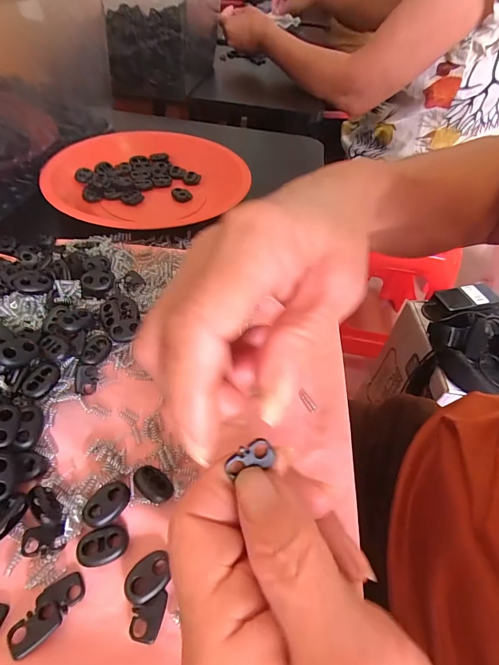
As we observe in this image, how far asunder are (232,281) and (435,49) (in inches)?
26.35

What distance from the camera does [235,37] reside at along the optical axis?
0.704 meters

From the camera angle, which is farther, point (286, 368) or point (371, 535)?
point (371, 535)

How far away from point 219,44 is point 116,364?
0.892m

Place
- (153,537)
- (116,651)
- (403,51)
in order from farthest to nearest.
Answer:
(403,51)
(153,537)
(116,651)

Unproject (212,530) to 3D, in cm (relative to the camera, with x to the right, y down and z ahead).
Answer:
(-1.2, 6.3, 11.2)

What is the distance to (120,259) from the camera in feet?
0.921

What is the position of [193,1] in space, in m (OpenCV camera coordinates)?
(-0.108, -0.638, 0.675)

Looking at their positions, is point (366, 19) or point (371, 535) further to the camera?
point (366, 19)

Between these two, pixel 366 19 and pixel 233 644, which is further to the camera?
pixel 366 19

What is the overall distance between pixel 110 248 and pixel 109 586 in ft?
0.748

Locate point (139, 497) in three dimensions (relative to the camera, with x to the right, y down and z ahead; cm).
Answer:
(-5.4, 8.0, 17.1)

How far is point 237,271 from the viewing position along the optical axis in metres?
0.110

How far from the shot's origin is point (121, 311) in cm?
23.6

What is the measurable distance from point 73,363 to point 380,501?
1.020ft

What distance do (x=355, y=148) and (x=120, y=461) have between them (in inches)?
30.89

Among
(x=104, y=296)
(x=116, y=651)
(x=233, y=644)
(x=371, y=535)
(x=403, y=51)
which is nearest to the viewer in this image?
(x=233, y=644)

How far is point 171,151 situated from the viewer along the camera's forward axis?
40.3 cm

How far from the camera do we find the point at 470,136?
599 millimetres

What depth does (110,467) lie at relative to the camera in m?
0.177

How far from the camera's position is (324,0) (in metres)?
0.984

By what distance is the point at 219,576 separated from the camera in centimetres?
10.2
